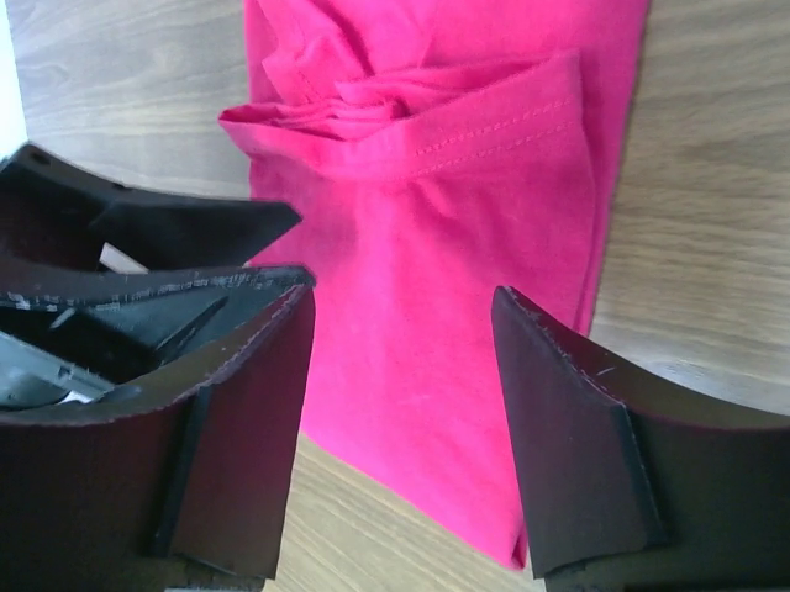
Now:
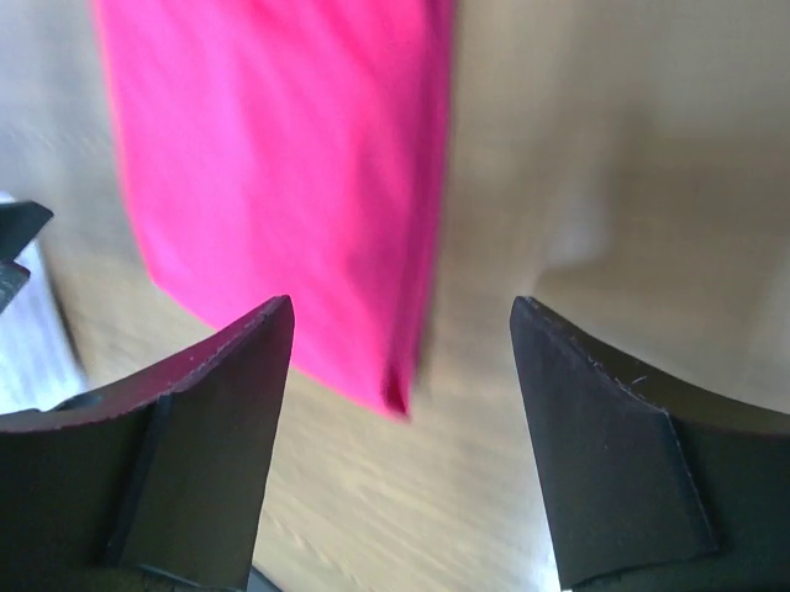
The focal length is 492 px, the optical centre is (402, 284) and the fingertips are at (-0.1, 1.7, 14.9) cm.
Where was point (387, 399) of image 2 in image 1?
[512, 556]
